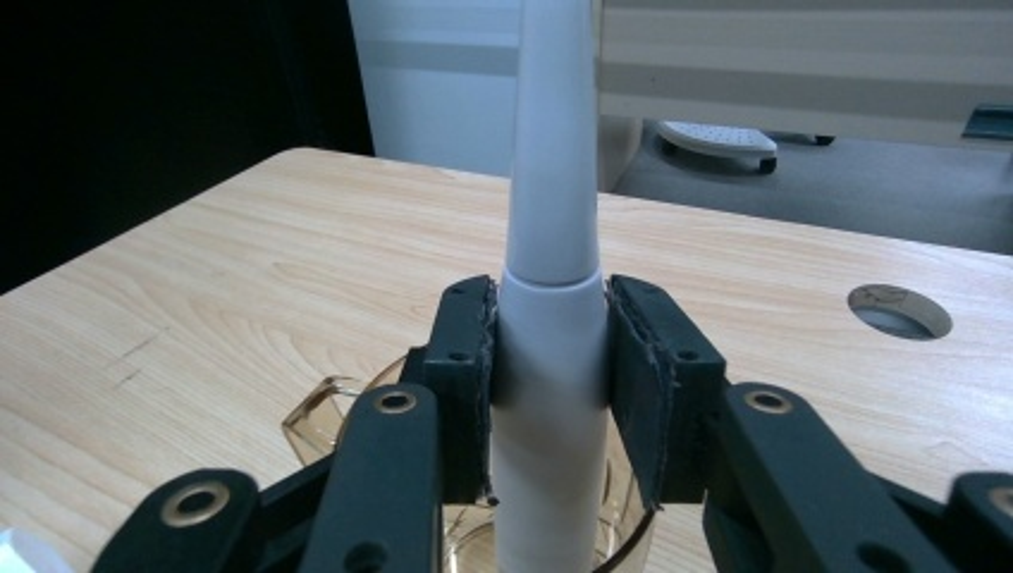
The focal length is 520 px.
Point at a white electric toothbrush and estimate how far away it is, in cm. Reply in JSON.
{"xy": [550, 414], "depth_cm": 9.2}
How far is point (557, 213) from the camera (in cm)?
8.4
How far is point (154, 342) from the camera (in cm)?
31.3
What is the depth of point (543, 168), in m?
0.083
